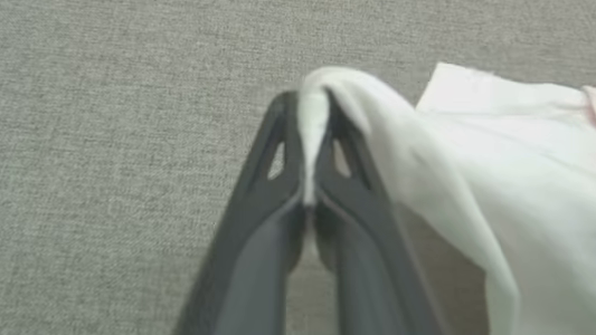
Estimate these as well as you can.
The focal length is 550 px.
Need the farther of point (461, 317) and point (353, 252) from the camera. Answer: Point (461, 317)
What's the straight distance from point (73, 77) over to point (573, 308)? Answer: Roughly 6.5 inches
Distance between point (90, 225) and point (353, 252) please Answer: Roughly 4.5 inches
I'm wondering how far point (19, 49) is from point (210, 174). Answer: Roughly 3.5 inches
